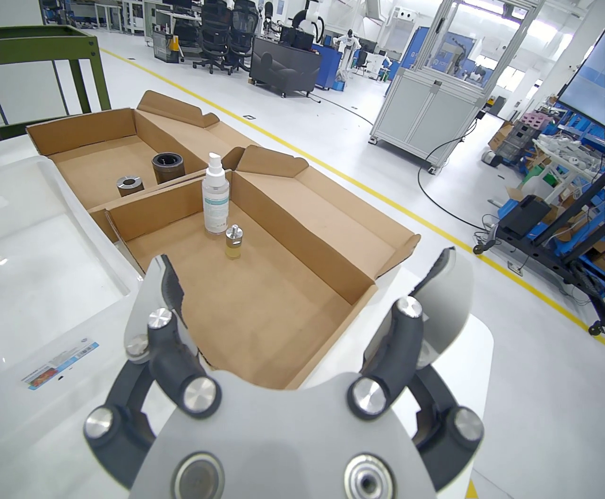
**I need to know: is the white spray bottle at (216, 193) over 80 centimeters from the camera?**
No

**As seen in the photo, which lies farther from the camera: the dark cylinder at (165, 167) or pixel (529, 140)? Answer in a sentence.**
Out of the dark cylinder at (165, 167) and pixel (529, 140), the one further from the camera is pixel (529, 140).

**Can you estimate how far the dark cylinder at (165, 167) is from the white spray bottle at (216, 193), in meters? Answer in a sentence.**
The white spray bottle at (216, 193) and the dark cylinder at (165, 167) sit about 0.127 meters from each other.

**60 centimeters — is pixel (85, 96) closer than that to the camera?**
No

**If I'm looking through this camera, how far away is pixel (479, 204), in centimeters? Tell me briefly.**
The depth of pixel (479, 204) is 223.3 centimeters.

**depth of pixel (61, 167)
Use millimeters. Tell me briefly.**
The distance from the camera to pixel (61, 167) is 423 millimeters.

